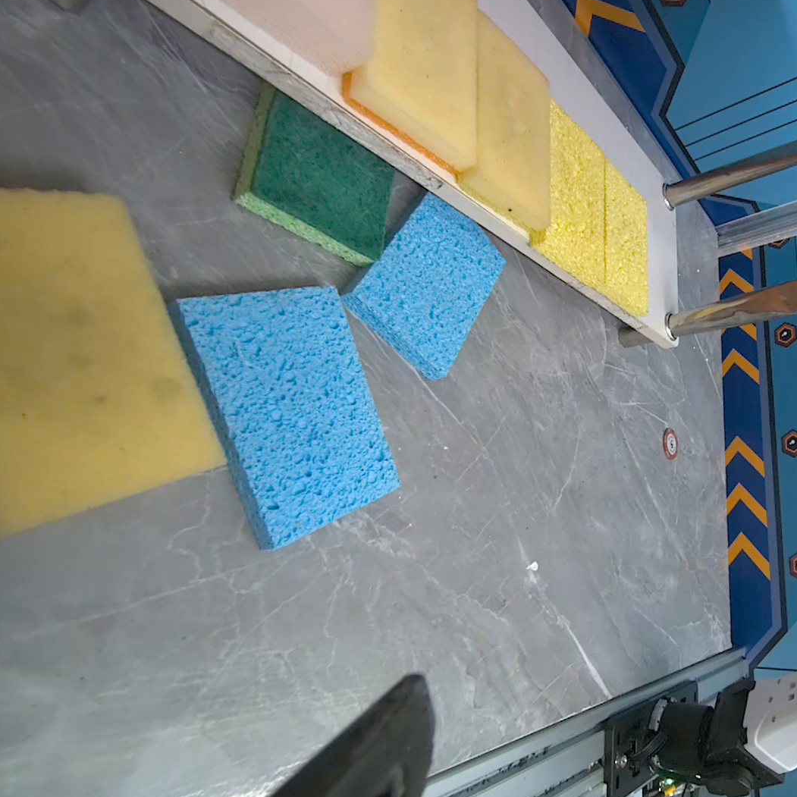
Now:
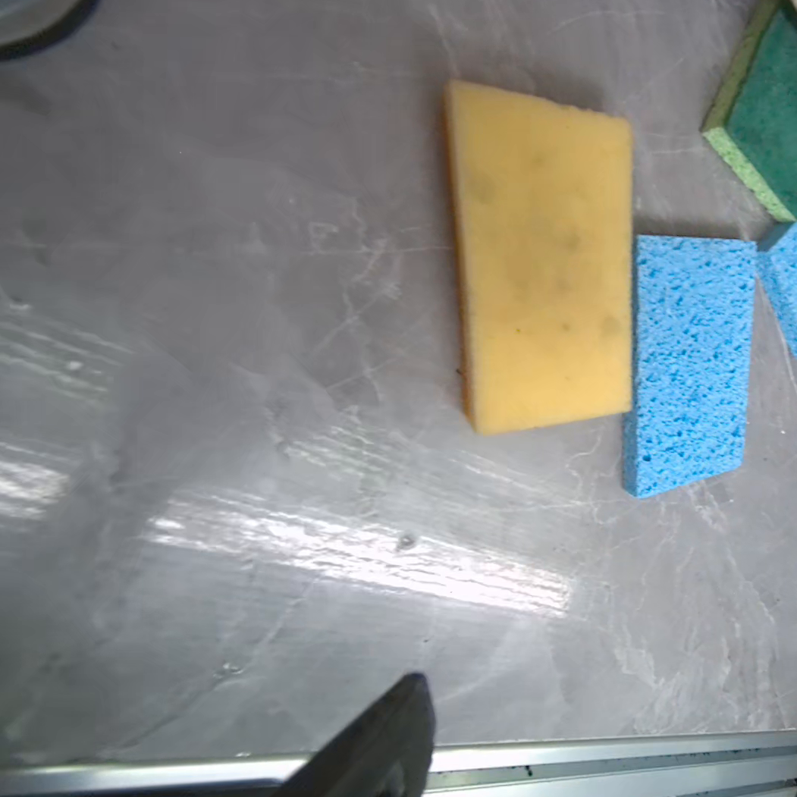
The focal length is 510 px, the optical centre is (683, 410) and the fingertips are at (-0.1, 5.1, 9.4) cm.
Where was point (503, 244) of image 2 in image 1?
out of view
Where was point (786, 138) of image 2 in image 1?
[330, 194]
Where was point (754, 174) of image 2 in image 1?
[308, 228]
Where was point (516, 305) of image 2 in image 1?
[12, 390]
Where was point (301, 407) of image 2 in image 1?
out of view
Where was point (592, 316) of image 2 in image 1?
[136, 383]
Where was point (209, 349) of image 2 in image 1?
out of view
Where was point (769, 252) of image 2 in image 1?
[354, 292]
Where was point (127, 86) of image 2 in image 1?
out of view
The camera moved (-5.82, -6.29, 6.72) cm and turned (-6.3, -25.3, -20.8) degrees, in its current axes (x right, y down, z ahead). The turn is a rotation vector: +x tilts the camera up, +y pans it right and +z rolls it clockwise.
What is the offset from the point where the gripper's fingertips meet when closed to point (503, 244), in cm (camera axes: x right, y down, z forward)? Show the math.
Match in image 1: out of view, so can't triangulate
Depth by eye ≈ 18.8 cm
Right of the camera ≈ -6.6 cm
Down from the camera ≈ -5.7 cm
From the fingertips = (right, down, depth) - fingertips = (-6.6, -5.7, 18.8) - (-0.1, 5.1, 9.4) = (-6.5, -10.8, 9.4) cm
Is that point where the fingertips would close? no
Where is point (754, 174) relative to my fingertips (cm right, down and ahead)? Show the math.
Match in image 1: (308, 228)
Lens distortion: small
Without the rotation = (308, 228) rotated by (6.3, 25.3, 20.8) degrees = (652, 126)
Parallax in x = 652 - 754 = -102 px
Pixels from centre = 652 - 683 = -31 px
Depth = (focal length · move right - pixels from centre · move ahead) / parallax = (510 · (-5.82) - (-31) · 6.72) / (-102) = (-2968.2 - (-208.32)) / (-102) = -2759.88 / (-102) = 27.1 cm
Right of the camera ≈ 3.8 cm
Down from the camera ≈ -11.8 cm
From the fingertips = (right, down, depth) - fingertips = (3.8, -11.8, 27.1) - (-0.1, 5.1, 9.4) = (3.9, -16.9, 17.7) cm
Is that point where the fingertips would close? no
